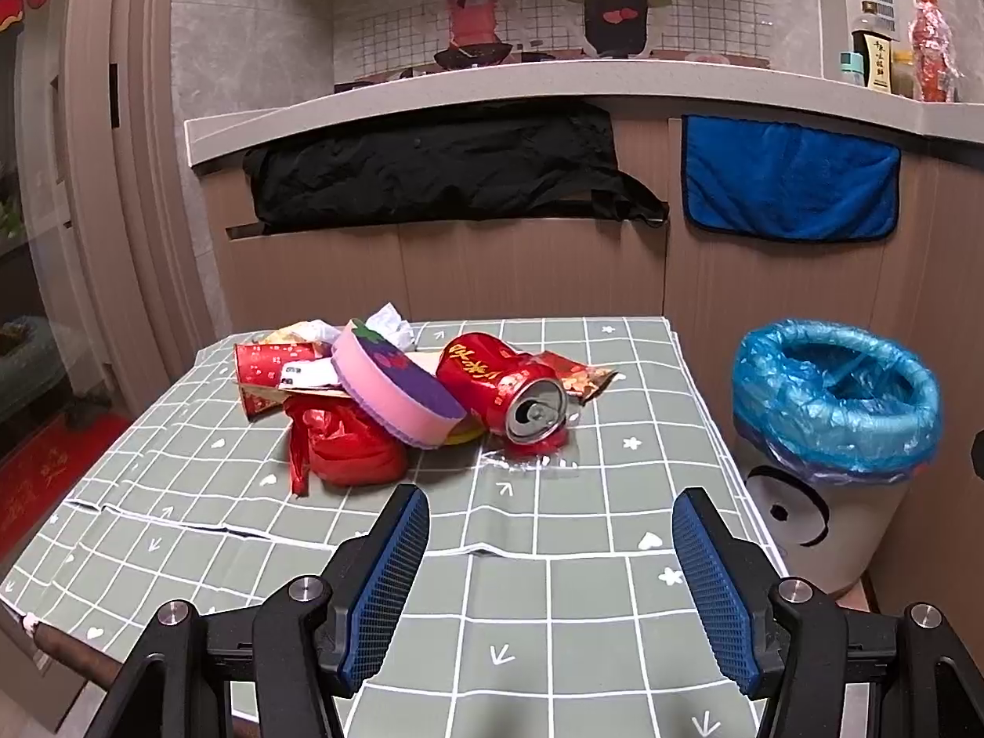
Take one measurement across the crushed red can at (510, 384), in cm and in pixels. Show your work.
Real size ≈ 6.1 cm
Edges: (481, 424), (533, 356)
Size in pixels = √((533 - 481)² + (424 - 356)²) = 86 px
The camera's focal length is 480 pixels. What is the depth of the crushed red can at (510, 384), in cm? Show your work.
Depth = focal length · real size / size in pixels = 480 · 6.1 / 86 = 34.0 cm
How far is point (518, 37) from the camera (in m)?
1.049
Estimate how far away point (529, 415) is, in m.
0.338
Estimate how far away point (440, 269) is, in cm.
78.5
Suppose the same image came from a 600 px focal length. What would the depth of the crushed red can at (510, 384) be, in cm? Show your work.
Depth = focal length · real size / size in pixels = 600 · 6.1 / 86 = 42.6 cm
